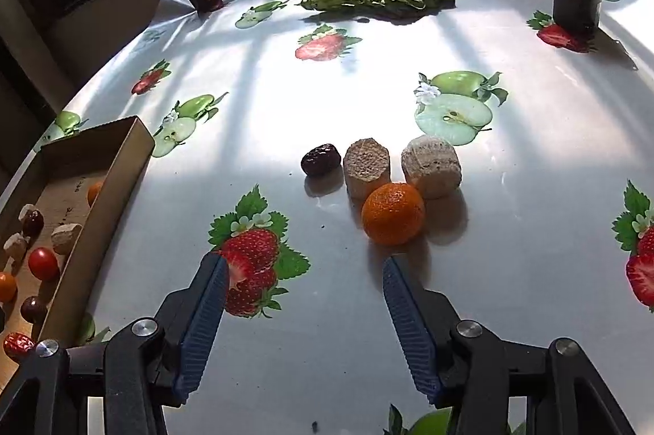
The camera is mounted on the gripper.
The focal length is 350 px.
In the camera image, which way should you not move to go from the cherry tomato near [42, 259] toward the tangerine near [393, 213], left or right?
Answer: left
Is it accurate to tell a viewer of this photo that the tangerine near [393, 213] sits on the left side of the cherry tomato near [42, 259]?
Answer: no
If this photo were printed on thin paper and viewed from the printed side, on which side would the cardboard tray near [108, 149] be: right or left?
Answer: left
